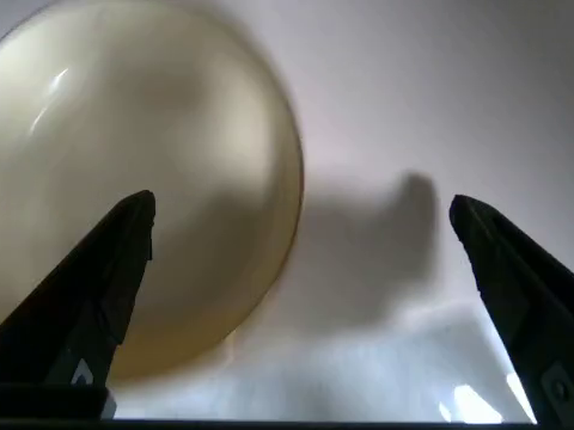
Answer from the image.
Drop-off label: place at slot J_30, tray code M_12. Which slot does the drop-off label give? The label gives slot J_30.
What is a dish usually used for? Holding or serving food
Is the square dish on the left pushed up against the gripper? The dish on the left is not square; it has a rounded, curved edge.
how far is the dish at (113, 190) from the surface at (405, 188) in real life
(in inches) Roughly is fine. around 5 inches
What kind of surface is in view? It is a smooth, pale, shiny surface with light reflecting off it.
